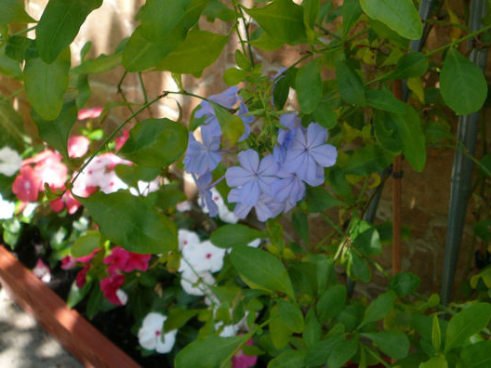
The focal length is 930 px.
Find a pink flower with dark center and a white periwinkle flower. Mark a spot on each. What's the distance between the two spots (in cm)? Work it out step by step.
Pink flower with dark center: at (126, 261), depth: about 87.5 cm
White periwinkle flower: at (155, 334), depth: about 85.9 cm
Difference across the image: about 7.2 cm
Depth difference = 87.5 - 85.9 = 1.6 cm
Distance = sqrt(difference across the image^2 + depth difference^2) = sqrt(7.2^2 + 1.6^2) = 7.4 cm
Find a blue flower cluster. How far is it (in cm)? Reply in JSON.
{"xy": [258, 170], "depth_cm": 51.5}
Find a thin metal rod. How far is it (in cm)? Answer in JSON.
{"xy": [466, 127], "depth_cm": 60.3}
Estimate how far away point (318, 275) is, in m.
0.56
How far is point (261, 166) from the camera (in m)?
0.51
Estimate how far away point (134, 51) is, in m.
0.45
